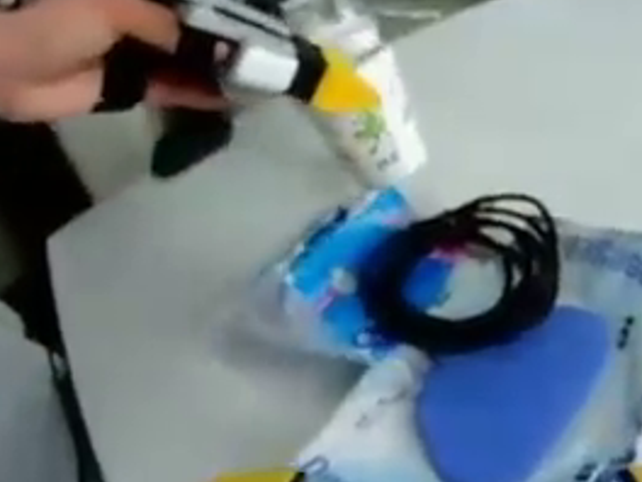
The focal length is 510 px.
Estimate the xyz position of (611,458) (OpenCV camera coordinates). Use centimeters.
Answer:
(11.5, 9.2, 17.3)

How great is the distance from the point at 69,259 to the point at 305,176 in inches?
10.12

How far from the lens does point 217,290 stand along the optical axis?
36.0 cm

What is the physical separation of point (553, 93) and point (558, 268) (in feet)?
0.888

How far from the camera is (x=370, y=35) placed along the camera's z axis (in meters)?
0.368

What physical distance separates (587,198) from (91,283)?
40.8 cm

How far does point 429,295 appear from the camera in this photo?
0.279 meters

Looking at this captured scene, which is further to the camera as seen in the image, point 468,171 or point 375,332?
point 468,171

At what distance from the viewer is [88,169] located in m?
1.735

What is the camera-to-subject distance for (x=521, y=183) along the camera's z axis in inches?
13.56

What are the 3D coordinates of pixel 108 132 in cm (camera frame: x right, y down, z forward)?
(-74.7, -35.9, 164.0)

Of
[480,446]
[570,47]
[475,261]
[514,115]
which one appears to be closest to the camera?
[480,446]

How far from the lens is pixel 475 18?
67.7 cm

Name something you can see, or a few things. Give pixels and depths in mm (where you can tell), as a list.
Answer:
- black cable coil (470, 271)
- cup (378, 132): 319 mm

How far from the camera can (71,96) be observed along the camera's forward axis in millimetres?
256

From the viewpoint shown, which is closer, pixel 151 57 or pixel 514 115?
pixel 151 57

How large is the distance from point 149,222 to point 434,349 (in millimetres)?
329

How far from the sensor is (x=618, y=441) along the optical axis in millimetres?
178
